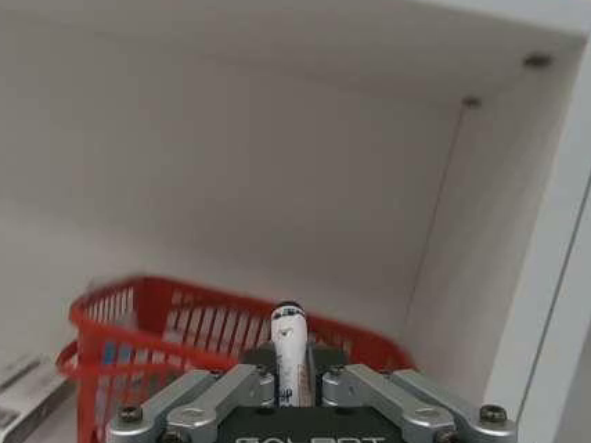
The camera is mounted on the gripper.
Would you say the spot at (229, 82) sits under 1000 mm away from the camera? Return a boolean.
=> True
Distance of the spot at (575, 159) from the lens? Reply in plain English.
=> About 262 mm.
Range to the spot at (47, 72)? Reply in plain English.
=> The spot at (47, 72) sits about 512 mm away.
Any idea how far the spot at (229, 82) is from the spot at (331, 68)? Reply in plain English.
=> approx 110 mm
Estimate how far from the lens the spot at (285, 164) is. Reply in plain English.
=> Approximately 505 mm.
Nearer to camera: the spot at (289, 108), or the spot at (457, 294)? Reply in plain English.
=> Going with the spot at (457, 294).
